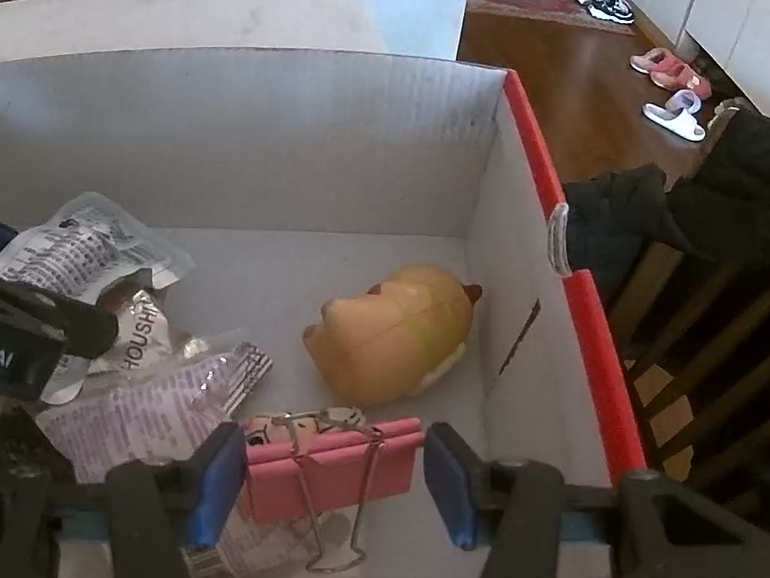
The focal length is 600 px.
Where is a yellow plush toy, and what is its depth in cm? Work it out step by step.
Location: (383, 344)
Edges: (378, 285), (425, 387)
Size in pixels = √((425 − 378)² + (387 − 285)²) = 112 px
True size ≈ 4.5 cm
Distance from the camera = focal length × true size / size in pixels = 600 × 4.5 / 112 = 24.1 cm
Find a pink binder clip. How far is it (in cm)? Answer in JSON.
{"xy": [308, 477], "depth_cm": 15.0}
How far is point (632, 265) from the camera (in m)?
0.60
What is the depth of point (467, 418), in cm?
25.4
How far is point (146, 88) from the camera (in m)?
0.25
